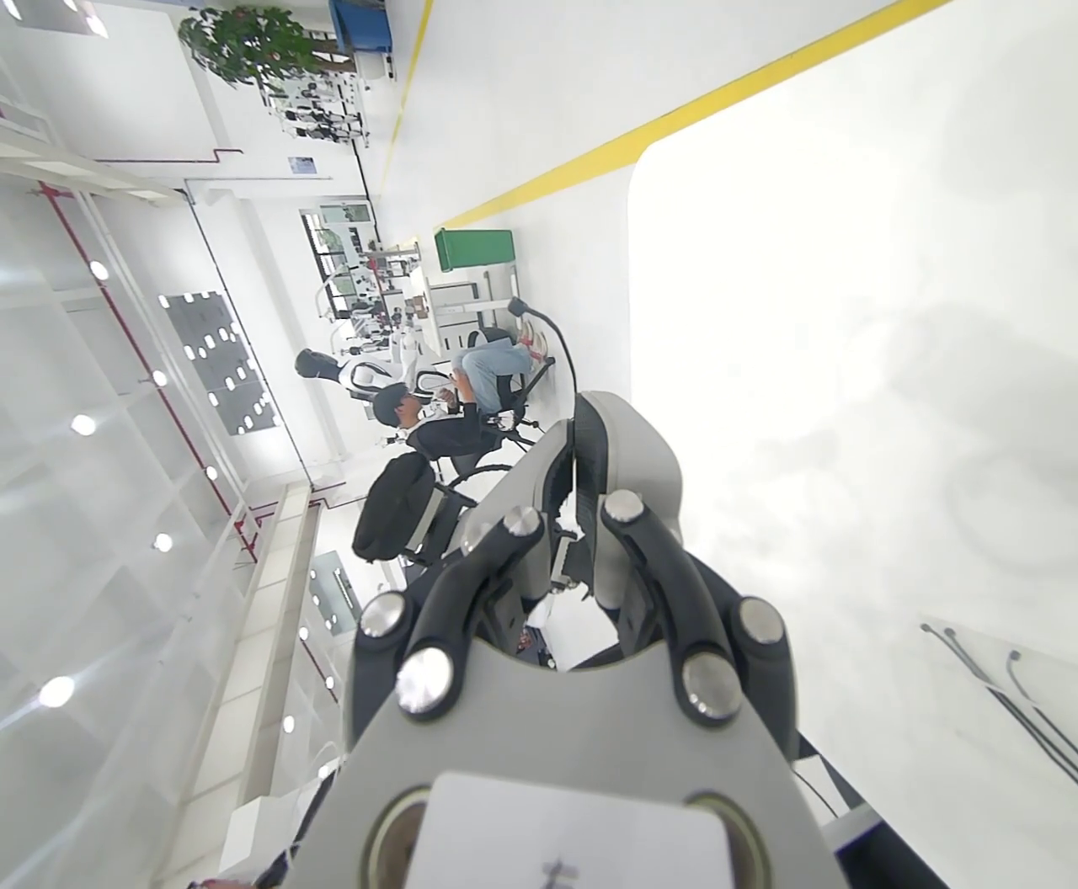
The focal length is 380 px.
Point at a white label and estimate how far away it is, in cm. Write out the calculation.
Pixel: (488, 832)
Endpoints: (421, 830), (724, 830)
Size in the image = 724 - 421 = 303 px
True size ~ 3.5 cm
Distance from the camera = focal length * true size / size in the image = 380 * 3.5 / 303 = 4.4 cm
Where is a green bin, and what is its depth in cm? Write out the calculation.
Pixel: (461, 248)
Endpoints: (437, 251), (512, 240)
Size in the image = sqrt((512 - 437)**2 + (251 - 240)**2) = 76 px
True size ~ 48.6 cm
Distance from the camera = focal length * true size / size in the image = 380 * 48.6 / 76 = 243.0 cm
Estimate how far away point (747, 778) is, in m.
0.049
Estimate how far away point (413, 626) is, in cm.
7.2
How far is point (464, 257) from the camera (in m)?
2.378
